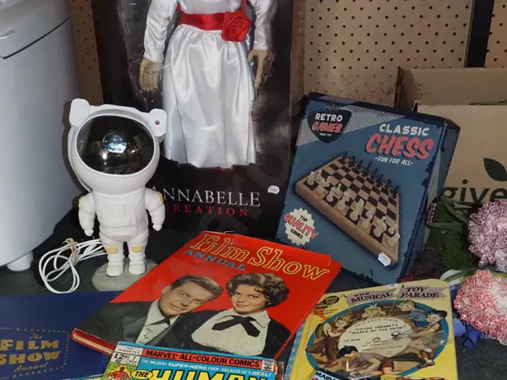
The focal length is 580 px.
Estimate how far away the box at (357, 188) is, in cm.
79.0
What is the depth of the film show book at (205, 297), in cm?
71.6
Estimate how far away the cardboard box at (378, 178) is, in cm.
79.0
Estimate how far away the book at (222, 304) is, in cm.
71.6
